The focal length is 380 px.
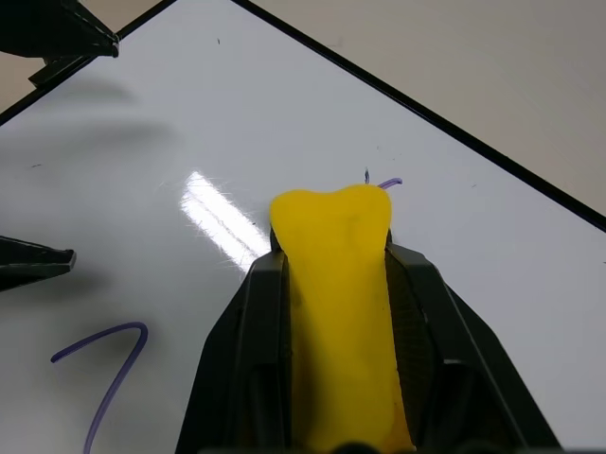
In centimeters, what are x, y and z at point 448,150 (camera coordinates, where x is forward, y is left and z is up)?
(12.7, -5.1, 2.6)

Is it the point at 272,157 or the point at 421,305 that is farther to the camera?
the point at 272,157

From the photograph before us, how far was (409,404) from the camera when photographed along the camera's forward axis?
0.077 meters

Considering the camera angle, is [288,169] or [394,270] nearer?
[394,270]

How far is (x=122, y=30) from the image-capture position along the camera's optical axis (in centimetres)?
15.5

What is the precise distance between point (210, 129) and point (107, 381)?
89 millimetres

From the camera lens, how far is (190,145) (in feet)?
0.442

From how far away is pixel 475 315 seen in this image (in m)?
0.072

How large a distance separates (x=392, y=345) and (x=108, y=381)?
0.080 m

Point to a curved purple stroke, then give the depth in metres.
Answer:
[142,337], 0.110 metres

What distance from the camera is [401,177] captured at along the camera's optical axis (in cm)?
12.4

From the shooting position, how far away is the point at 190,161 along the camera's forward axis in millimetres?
132

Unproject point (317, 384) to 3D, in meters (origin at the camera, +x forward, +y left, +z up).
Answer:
(0.086, -0.005, -0.037)

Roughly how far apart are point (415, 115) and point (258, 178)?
0.060 m

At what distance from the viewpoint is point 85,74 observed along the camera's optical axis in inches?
5.82

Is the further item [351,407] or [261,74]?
[261,74]

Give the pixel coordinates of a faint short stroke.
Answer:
(387, 183)

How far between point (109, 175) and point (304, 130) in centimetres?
7.0

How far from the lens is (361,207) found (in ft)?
0.343
